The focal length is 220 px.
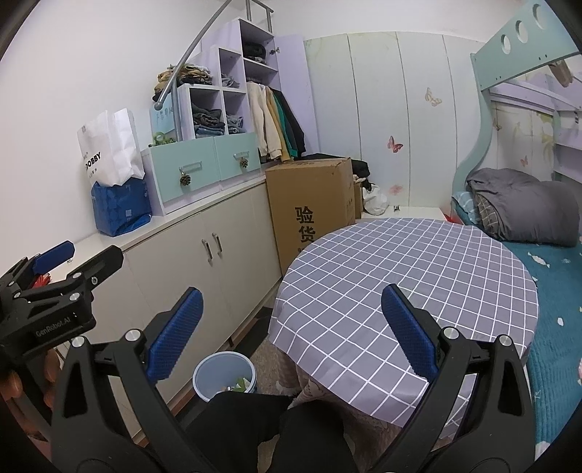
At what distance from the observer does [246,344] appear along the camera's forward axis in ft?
3.551

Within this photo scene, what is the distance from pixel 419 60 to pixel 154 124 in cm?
185.9

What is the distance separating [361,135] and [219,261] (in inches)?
53.43

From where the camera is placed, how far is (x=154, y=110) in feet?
3.193

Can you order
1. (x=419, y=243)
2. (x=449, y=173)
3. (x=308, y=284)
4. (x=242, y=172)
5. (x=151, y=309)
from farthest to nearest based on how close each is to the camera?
1. (x=449, y=173)
2. (x=242, y=172)
3. (x=151, y=309)
4. (x=419, y=243)
5. (x=308, y=284)

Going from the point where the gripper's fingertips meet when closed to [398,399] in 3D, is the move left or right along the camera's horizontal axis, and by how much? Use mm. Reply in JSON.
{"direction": "right", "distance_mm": 119}

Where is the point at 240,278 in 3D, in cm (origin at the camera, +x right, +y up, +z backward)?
(-27.3, -28.4, -113.6)

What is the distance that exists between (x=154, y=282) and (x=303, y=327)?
631 millimetres

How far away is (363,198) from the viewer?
1.533 metres

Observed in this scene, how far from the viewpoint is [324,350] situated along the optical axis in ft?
0.875

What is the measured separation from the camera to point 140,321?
0.610m

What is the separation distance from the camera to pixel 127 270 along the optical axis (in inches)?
22.93

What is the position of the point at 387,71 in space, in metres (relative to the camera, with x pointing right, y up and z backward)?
(0.716, 1.149, -1.290)

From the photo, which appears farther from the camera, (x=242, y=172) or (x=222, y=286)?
(x=242, y=172)

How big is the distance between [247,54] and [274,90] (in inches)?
15.20

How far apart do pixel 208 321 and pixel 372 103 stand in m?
1.771

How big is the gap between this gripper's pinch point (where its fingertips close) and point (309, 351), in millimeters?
200

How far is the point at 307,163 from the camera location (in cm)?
127.3

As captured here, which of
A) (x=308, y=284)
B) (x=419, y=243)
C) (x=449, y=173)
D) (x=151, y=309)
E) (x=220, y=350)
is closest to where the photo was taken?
(x=308, y=284)

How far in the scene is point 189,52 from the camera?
80.6cm

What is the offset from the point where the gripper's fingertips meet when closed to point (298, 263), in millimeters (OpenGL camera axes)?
(12, -52, -366)

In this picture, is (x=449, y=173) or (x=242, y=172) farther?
(x=449, y=173)

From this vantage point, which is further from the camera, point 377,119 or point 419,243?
point 377,119

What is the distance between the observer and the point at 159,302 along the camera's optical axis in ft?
2.276

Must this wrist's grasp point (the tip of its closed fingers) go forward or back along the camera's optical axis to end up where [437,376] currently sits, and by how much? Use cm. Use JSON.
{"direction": "back", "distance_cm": 8.4}

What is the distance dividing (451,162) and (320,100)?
1.147m

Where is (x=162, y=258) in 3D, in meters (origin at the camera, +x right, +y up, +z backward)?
(-0.474, -0.123, -0.713)
